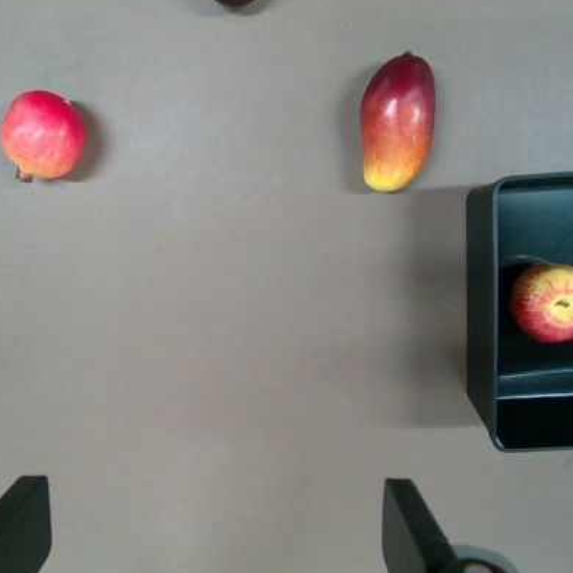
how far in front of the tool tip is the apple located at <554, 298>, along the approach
The apple located at <554, 298>: 34.8 centimetres.
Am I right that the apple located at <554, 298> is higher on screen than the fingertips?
Yes.
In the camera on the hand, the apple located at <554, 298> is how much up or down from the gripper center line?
I'd say 2.8 centimetres up.
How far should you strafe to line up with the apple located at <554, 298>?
Just about 28.3 centimetres to the right.
